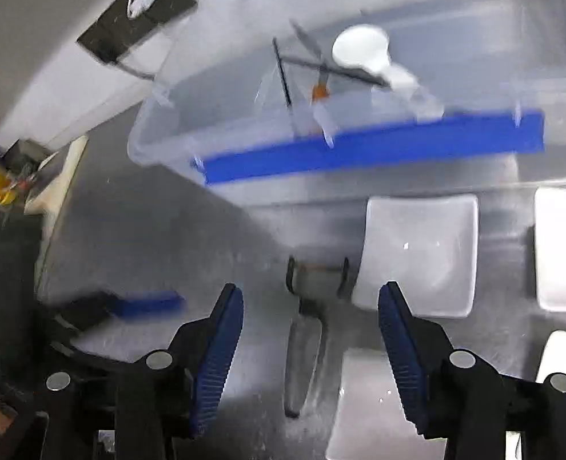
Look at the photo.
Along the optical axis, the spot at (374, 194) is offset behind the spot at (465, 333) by 8.4 cm.
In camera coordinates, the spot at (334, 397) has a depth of 26.3 cm.
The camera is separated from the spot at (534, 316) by 20.0 cm.
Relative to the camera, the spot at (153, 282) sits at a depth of 43.7 cm.
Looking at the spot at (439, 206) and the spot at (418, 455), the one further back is the spot at (439, 206).
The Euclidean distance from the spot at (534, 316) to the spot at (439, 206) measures 11.7 cm.
